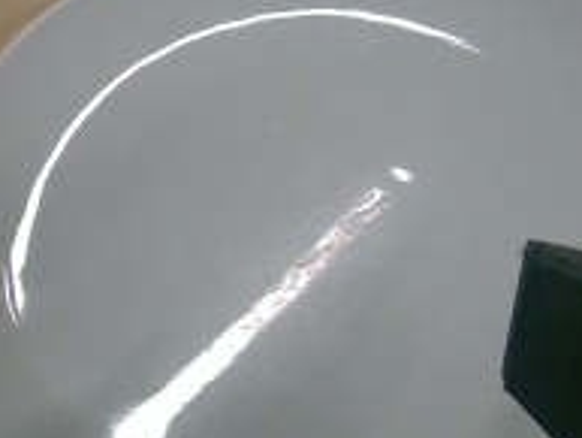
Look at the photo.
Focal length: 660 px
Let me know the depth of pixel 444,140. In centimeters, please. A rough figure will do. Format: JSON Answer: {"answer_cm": 18}
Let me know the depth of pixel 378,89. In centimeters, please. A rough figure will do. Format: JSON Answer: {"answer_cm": 19}
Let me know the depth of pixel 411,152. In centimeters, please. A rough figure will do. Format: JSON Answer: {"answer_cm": 18}
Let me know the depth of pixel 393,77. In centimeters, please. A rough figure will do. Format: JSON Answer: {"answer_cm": 19}
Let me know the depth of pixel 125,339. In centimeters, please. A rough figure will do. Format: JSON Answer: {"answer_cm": 14}
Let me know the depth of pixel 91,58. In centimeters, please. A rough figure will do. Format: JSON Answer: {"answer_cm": 17}
